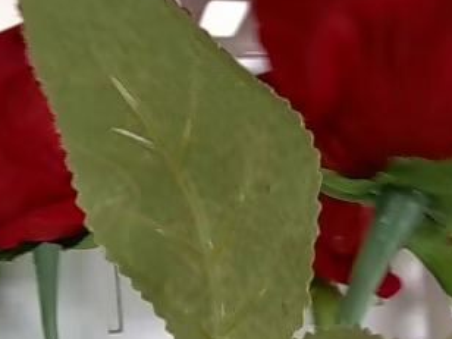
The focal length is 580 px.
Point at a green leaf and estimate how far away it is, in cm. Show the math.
Location: (178, 163)
Edges: (73, 179), (238, 66)
Size in pixels = sqrt((238 - 73)^2 + (179 - 66)^2) = 200 px
Real size: about 3.4 cm
Distance from the camera = focal length * real size / size in pixels = 580 * 3.4 / 200 = 9.9 cm
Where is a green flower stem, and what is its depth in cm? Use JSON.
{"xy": [46, 259], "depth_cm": 19.6}
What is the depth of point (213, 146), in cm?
9.7
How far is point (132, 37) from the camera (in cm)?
9.4
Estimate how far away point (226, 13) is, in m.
0.198
